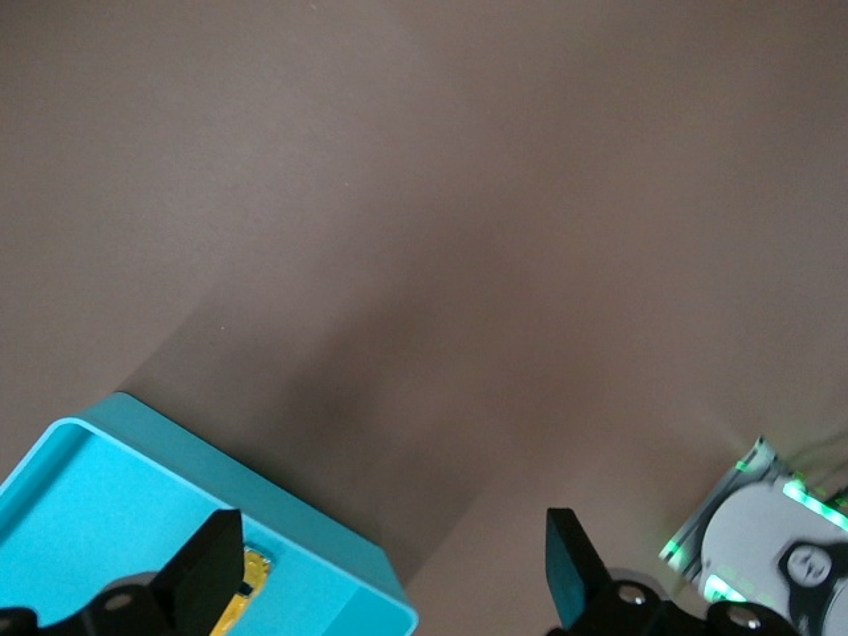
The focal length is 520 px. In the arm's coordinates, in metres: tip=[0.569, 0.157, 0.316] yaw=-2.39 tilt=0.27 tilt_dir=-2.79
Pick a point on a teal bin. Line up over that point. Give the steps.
Teal bin: at (115, 486)
Spot straight below the gripper: (330, 328)
Error right in the picture ≈ -0.189 m
Error up in the picture ≈ -0.125 m
Picture right, in the arm's axes = (cos(yaw), sin(yaw)) = (cos(-2.39), sin(-2.39)) = (-0.731, -0.683)
Picture up, in the arm's axes = (-sin(yaw), cos(yaw)) = (0.683, -0.731)
Move = error right · picture right + error up · picture up = -0.189 · (-0.731, -0.683) + (-0.125) · (0.683, -0.731) = (0.053, 0.220) m
Target = tip + move = (0.569, 0.157) + (0.053, 0.220) = (0.622, 0.377) m
Distance to move = √(0.053² + 0.220²) = 0.226 m
Lined up before the move (within 0.02 m)? 0.226 ≥ 0.02, so no
